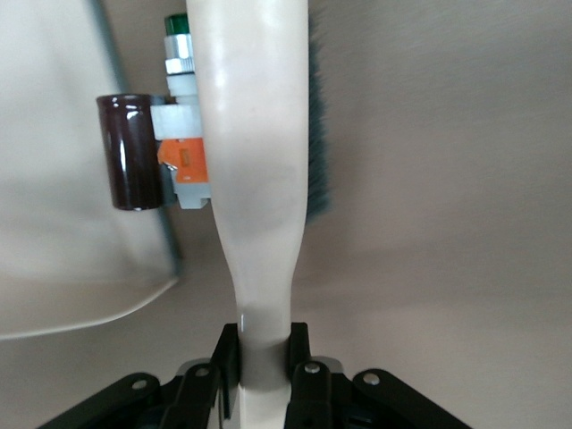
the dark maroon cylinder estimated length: 4.9 centimetres
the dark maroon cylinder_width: 2.3 centimetres
